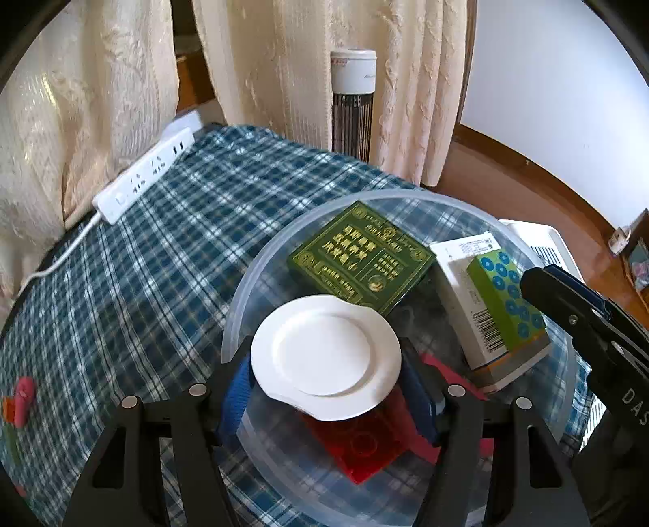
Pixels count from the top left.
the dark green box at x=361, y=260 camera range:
140 mm
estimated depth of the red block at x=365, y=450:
96 mm
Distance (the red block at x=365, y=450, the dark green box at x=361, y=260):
102 mm
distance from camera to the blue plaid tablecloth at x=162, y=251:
201 mm
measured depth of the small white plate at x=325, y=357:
99 mm
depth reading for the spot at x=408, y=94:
729 mm
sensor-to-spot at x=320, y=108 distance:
381 mm
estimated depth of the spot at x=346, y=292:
131 mm
